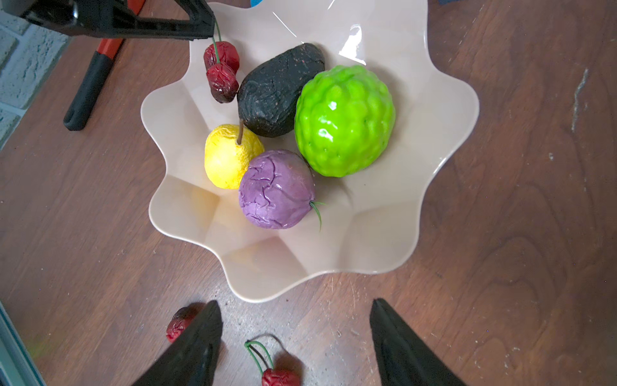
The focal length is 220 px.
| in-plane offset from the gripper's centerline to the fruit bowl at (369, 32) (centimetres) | right by 6.3, up by 11.4 |
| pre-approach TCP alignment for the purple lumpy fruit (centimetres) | left by 1.2, up by 2.1 |
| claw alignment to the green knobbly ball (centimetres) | right by 3.2, up by 6.5 |
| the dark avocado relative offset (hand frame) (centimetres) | left by 1.8, up by 7.7, forward by 12.9 |
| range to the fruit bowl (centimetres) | 17.8 |
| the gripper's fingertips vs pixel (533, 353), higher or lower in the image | higher |
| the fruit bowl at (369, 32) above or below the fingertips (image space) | above |
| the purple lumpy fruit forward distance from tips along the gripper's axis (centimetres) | 7.4 |
